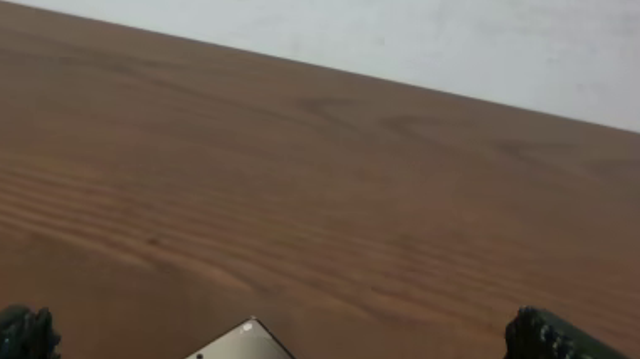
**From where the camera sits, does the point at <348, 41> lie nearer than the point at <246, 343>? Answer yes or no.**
No.

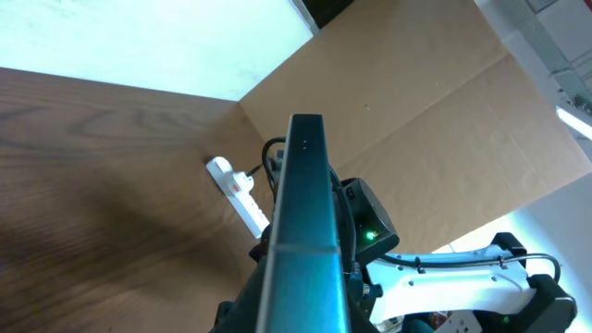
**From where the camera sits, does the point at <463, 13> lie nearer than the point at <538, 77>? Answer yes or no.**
Yes.

